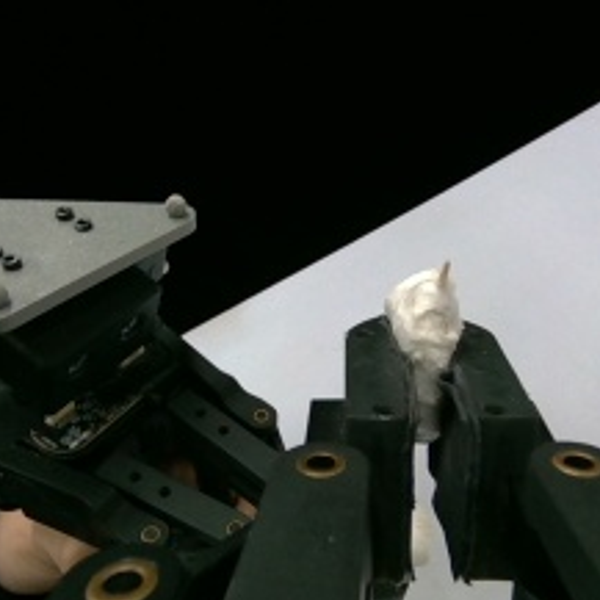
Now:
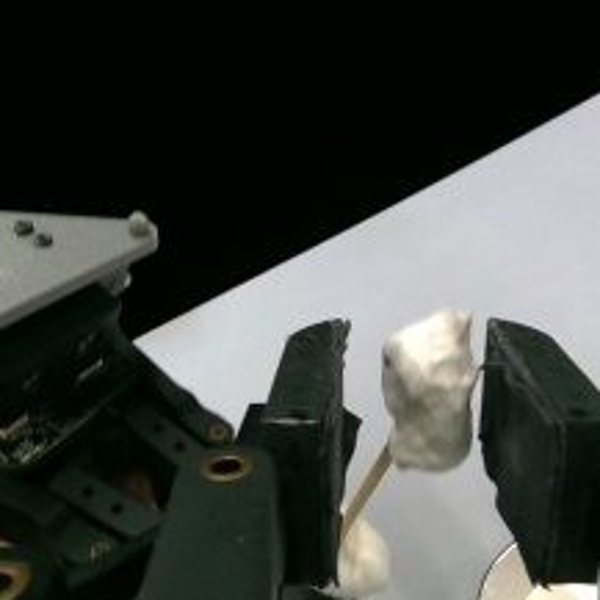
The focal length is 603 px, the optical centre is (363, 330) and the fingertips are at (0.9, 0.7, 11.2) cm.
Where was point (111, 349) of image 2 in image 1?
[152, 336]
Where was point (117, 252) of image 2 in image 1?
[157, 234]
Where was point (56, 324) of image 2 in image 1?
[99, 309]
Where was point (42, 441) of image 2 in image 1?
[89, 427]
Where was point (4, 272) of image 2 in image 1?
[47, 256]
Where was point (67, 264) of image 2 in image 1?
[109, 246]
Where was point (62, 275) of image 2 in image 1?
[104, 257]
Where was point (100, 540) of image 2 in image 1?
[150, 523]
